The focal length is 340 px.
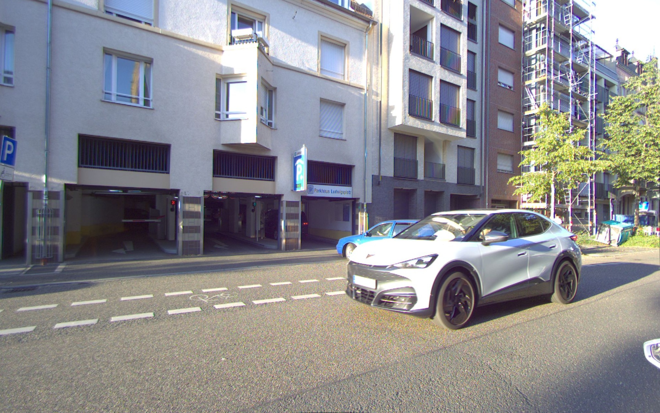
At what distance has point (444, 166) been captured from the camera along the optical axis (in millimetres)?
19821

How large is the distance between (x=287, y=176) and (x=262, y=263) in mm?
4781

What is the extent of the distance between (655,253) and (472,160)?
978 centimetres

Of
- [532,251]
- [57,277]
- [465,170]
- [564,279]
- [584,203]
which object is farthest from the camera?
[584,203]

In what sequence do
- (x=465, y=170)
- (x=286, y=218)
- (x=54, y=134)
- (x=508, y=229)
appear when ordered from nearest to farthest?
(x=508, y=229) < (x=54, y=134) < (x=286, y=218) < (x=465, y=170)

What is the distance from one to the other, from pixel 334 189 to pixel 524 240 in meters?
10.9

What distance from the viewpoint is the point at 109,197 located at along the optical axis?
2147cm

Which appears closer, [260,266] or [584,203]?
[260,266]

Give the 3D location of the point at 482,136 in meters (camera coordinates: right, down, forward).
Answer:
(9.71, -4.52, 21.88)

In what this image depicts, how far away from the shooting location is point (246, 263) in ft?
34.2

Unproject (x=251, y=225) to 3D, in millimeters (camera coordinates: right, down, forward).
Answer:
(-4361, 876, 18250)

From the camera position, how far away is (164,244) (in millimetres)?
13332

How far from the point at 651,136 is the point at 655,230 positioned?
7.03 metres

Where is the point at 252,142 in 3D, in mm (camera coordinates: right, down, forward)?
(-3056, -2430, 12918)

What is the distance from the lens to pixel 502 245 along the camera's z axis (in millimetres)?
5065

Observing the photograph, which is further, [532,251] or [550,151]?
[550,151]

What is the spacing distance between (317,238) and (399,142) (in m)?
6.64

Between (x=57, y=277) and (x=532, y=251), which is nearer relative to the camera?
(x=532, y=251)

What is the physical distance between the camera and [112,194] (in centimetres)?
2135

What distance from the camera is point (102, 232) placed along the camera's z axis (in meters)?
20.1

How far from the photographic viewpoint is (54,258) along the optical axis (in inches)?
393

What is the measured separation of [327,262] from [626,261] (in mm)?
9964

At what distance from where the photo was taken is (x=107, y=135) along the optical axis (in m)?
10.9
